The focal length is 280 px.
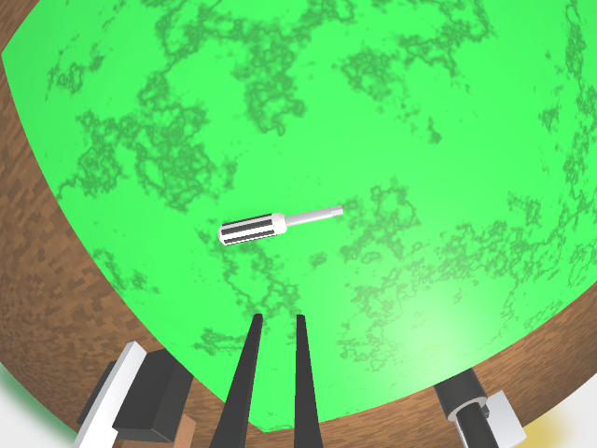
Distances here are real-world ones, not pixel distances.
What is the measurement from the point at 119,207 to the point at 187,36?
0.569 feet

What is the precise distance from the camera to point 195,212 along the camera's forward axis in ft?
0.796

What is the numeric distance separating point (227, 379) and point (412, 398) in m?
1.778

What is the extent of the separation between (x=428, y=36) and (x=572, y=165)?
0.801ft

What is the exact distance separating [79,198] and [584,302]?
279.3 cm

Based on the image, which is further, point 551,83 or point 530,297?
point 530,297

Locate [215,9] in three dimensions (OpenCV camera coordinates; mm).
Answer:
(-67, -174, 173)

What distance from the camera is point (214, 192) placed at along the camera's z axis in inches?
9.27

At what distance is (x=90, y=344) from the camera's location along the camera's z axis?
136.8 cm

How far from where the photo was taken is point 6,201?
972 mm

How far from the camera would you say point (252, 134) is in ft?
0.711

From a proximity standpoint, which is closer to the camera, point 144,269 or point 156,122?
point 156,122

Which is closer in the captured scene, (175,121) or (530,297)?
(175,121)

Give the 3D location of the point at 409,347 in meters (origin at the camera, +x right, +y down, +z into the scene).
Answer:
(0.142, 0.159, 0.315)

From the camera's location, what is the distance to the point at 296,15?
0.583ft

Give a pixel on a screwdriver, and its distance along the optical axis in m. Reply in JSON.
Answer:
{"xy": [270, 225], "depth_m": 0.228}

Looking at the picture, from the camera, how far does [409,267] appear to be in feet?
0.874

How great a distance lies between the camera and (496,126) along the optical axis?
0.684ft
